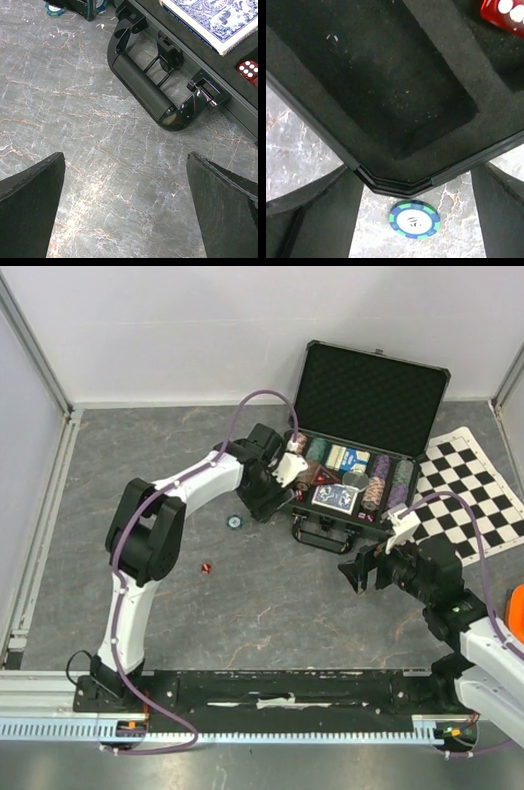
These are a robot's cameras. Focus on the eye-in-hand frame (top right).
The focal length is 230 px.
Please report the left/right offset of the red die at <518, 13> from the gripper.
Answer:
right by 31 mm
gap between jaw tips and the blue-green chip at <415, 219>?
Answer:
59 mm
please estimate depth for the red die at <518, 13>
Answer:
68 mm
